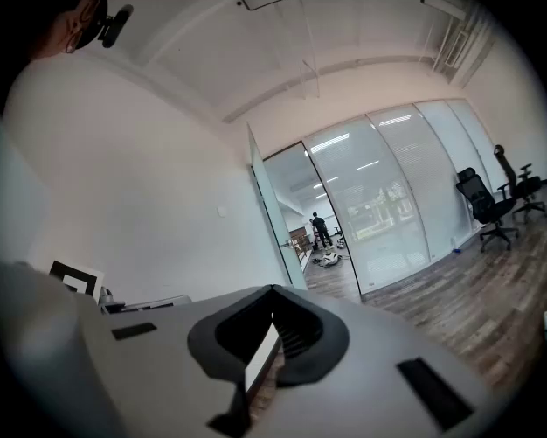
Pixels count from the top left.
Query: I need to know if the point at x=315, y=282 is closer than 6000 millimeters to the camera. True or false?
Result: True
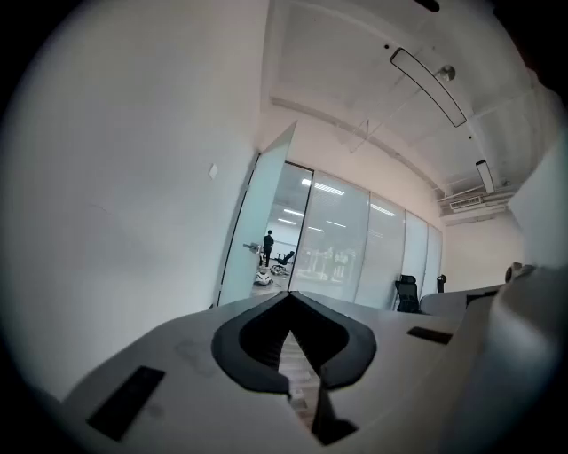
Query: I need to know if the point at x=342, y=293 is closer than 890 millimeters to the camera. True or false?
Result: False
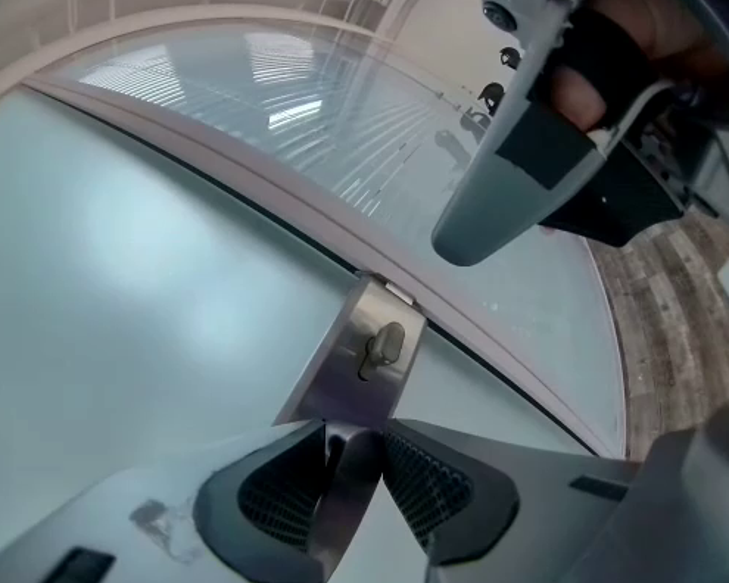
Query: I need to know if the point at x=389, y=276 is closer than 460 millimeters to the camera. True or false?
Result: True
